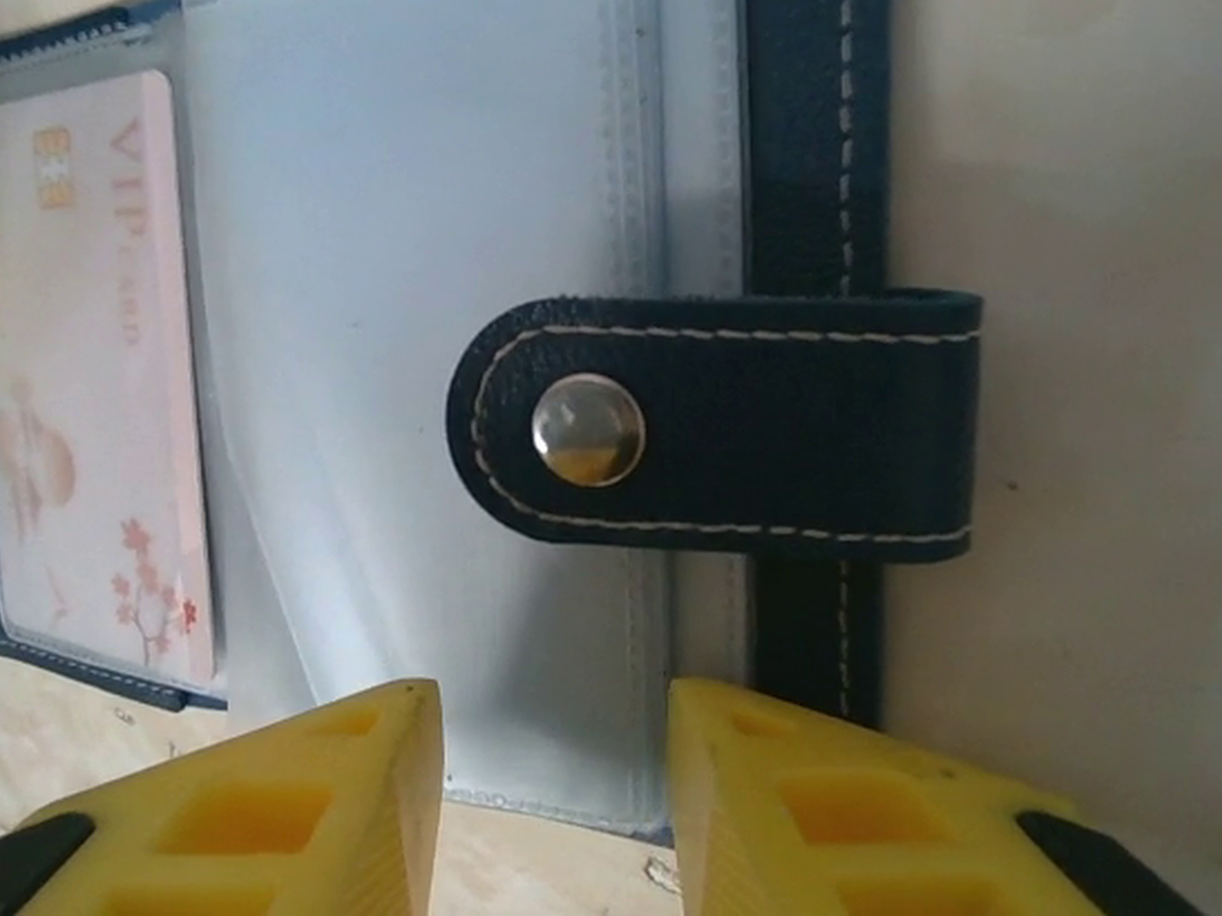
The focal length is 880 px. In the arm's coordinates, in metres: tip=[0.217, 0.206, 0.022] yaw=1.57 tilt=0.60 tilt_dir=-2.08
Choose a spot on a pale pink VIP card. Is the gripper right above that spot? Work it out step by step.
Pale pink VIP card: pixel (65, 173)
Where the gripper would land: (574, 703)
Offset right in the image ≈ -0.085 m
Offset up in the image ≈ 0.061 m
Image right, in the arm's axes = (cos(yaw), sin(yaw)) = (cos(1.57), sin(1.57)) = (0.001, 1.000)
Image up, in the arm's axes = (-sin(yaw), cos(yaw)) = (-1.000, 0.001)
Move = offset right * image right + offset up * image up = -0.085 * (0.001, 1.000) + 0.061 * (-1.000, 0.001) = (-0.061, -0.085) m
Goal = tip + move = (0.217, 0.206) + (-0.061, -0.085) = (0.156, 0.121) m
Length of the move = sqrt((-0.061)^2 + (-0.085)^2) = 0.105 m
Lined up (within 0.02 m)? 0.105 >= 0.02, so no
